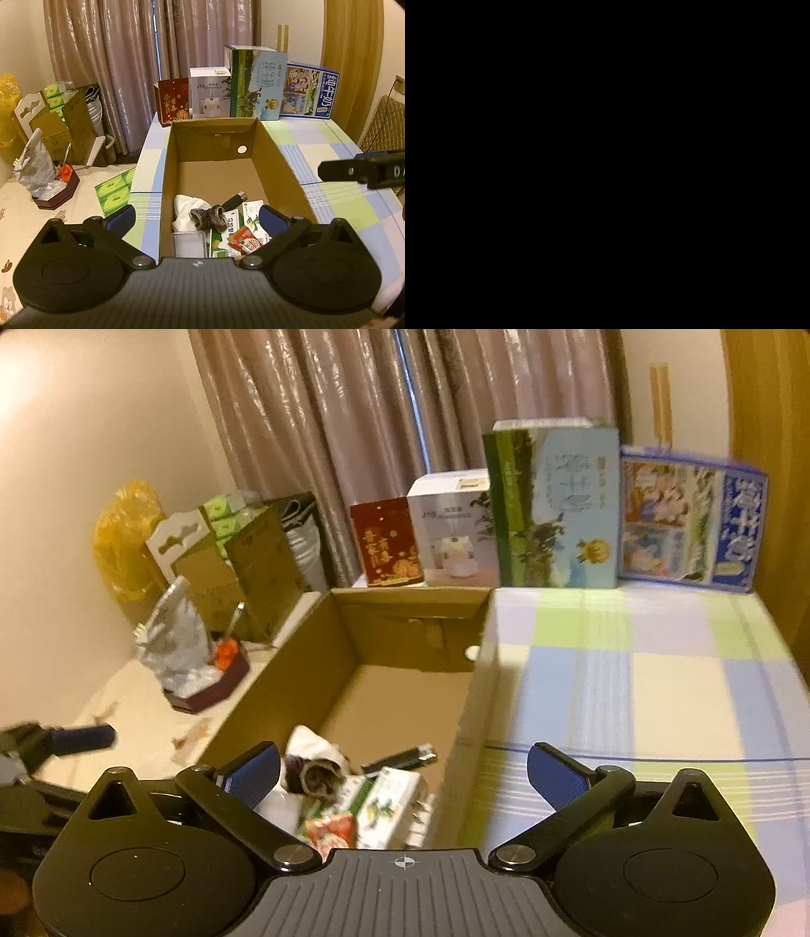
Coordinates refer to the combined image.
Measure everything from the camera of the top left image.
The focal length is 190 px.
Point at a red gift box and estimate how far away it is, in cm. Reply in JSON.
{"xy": [173, 101], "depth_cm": 62.3}
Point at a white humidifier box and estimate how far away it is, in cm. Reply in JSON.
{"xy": [210, 93], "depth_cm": 61.0}
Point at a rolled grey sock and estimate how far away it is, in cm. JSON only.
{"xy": [208, 218], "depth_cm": 30.4}
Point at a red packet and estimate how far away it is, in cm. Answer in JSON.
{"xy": [244, 240], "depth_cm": 26.4}
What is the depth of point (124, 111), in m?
1.55
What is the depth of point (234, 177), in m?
0.47
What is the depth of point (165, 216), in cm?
26.7
